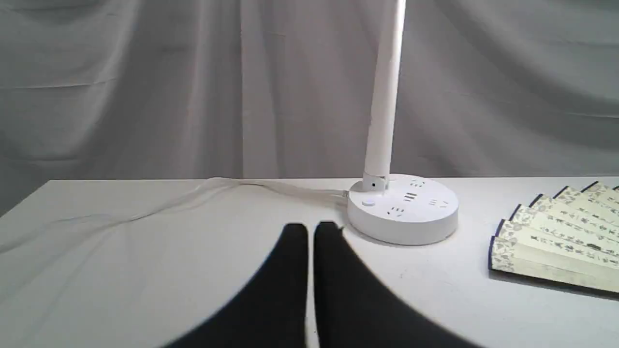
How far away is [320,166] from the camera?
4.807 ft

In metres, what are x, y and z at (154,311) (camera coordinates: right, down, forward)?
(-0.146, 0.159, 0.428)

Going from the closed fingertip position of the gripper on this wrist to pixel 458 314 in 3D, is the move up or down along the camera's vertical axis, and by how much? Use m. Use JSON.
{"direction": "down", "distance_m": 0.128}

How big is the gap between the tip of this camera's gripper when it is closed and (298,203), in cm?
51.4

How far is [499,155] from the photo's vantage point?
1.51 meters

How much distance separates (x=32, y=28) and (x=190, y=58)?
1.726 ft

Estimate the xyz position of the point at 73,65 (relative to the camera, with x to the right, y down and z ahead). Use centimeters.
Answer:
(-76.1, -27.4, 144.7)

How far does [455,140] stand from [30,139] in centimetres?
147.6

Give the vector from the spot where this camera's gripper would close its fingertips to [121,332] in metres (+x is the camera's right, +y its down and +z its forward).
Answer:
(-0.170, 0.139, 0.282)

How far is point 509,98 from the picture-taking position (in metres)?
1.46

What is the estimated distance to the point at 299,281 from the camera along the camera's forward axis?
85mm

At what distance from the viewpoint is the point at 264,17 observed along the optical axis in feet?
4.43

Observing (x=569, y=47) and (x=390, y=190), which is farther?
(x=569, y=47)

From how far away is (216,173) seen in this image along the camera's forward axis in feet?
4.92

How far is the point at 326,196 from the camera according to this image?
2.134 feet

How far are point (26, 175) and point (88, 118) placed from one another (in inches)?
13.64

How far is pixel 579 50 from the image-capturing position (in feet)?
4.63

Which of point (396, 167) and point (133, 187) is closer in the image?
point (133, 187)

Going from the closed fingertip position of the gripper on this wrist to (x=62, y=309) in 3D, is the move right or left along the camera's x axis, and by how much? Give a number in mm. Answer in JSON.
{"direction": "left", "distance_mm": 242}

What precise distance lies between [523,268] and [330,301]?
46.6 centimetres

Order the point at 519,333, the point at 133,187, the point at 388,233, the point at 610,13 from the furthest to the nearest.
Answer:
the point at 610,13
the point at 133,187
the point at 388,233
the point at 519,333

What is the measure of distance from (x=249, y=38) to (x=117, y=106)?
19.95 inches

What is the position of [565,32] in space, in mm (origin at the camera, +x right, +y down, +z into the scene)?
(834, -371, 1403)

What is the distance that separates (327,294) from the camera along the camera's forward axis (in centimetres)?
8.3

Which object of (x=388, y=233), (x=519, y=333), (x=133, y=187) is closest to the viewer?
(x=519, y=333)

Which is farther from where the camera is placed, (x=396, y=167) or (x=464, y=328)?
(x=396, y=167)

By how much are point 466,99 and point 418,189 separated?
38.09 inches
